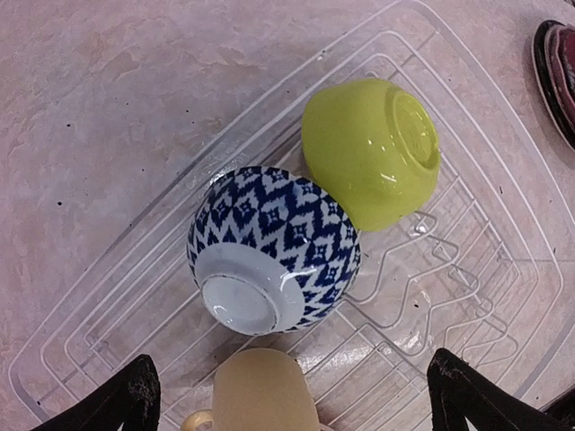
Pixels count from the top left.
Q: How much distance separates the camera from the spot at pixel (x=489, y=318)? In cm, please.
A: 30.4
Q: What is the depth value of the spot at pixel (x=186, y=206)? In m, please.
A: 0.269
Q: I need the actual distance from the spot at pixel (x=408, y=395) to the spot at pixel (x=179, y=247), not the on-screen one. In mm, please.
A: 284
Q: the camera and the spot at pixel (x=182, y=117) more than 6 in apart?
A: yes
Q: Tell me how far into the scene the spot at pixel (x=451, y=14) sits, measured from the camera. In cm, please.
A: 30.2
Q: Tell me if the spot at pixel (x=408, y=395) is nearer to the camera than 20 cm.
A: no
